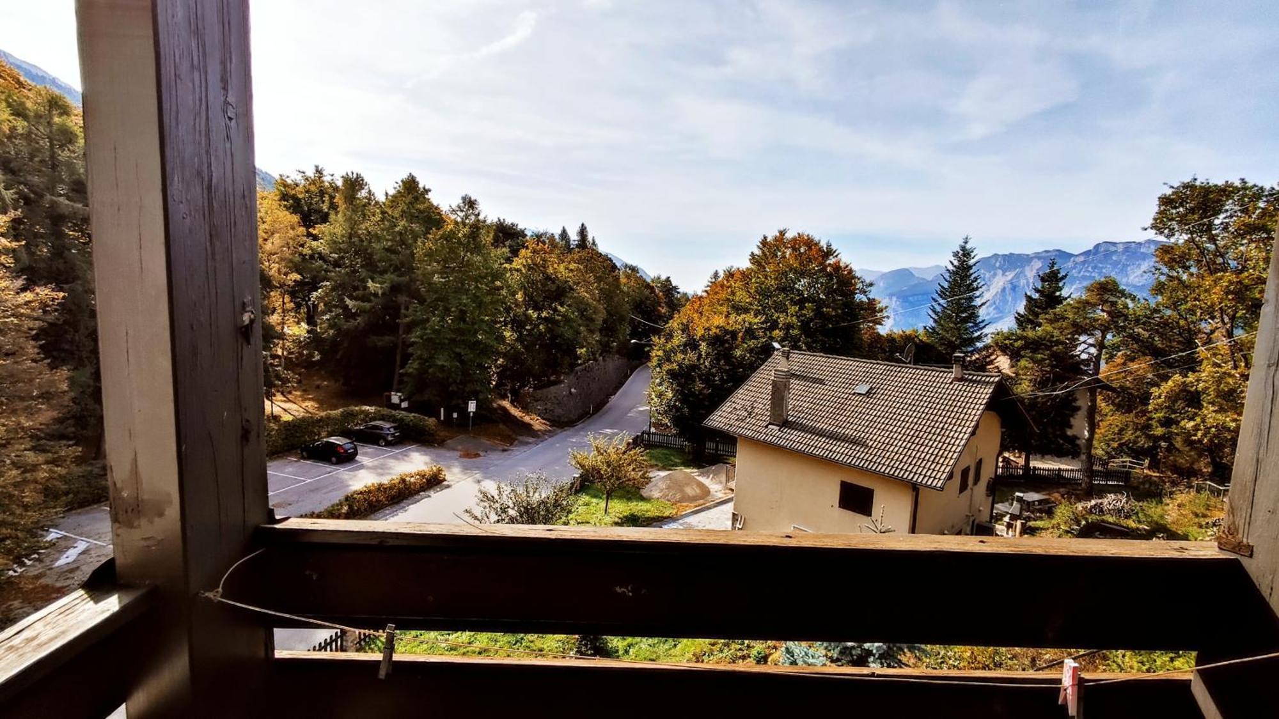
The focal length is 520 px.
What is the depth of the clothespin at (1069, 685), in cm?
86.4
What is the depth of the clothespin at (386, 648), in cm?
87.3
